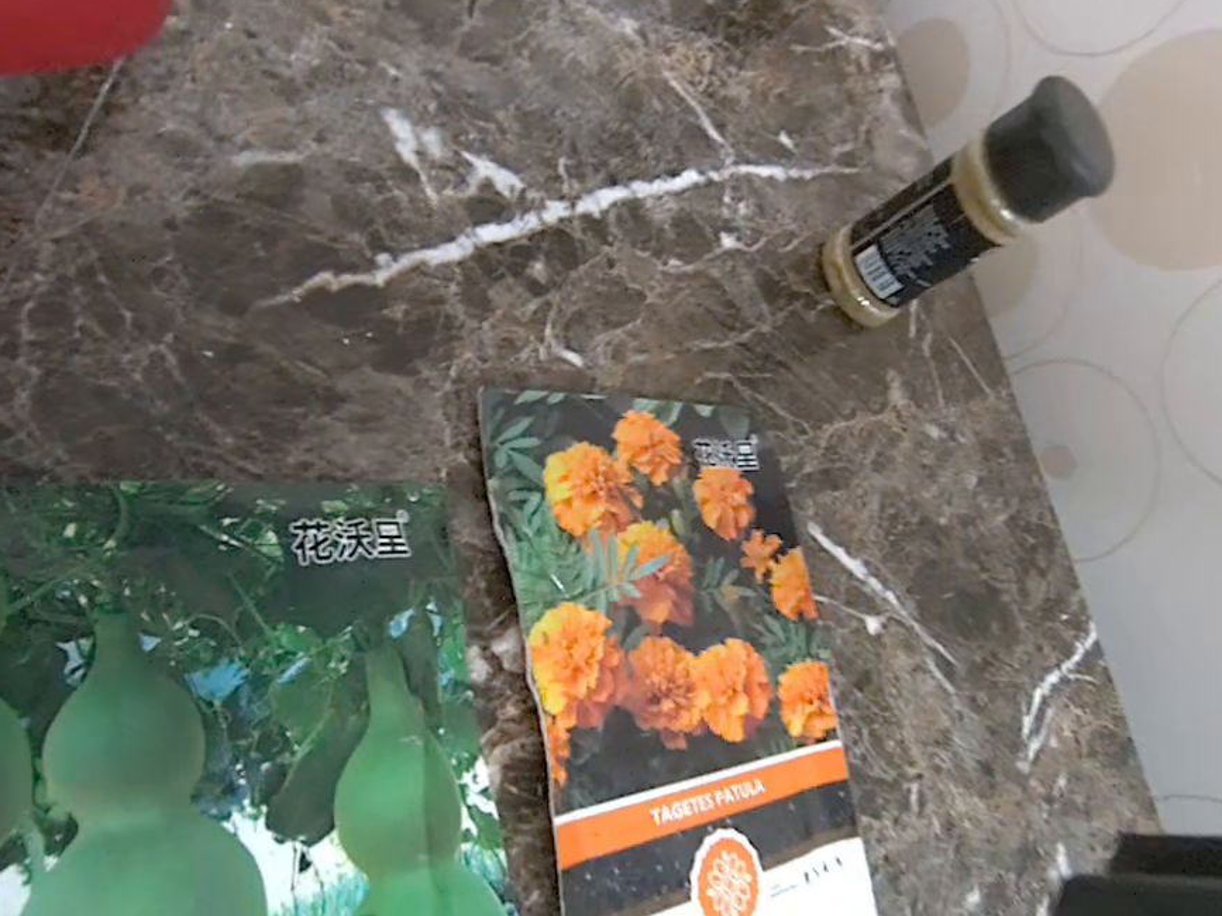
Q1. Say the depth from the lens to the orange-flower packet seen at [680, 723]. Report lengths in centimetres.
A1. Approximately 26.4 cm.

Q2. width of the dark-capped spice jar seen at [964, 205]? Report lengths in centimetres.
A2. roughly 3.5 cm

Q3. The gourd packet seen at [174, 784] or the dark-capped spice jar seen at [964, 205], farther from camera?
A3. The dark-capped spice jar is the farther one.

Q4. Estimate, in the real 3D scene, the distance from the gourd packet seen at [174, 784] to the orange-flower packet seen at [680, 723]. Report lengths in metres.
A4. That's roughly 0.128 m.

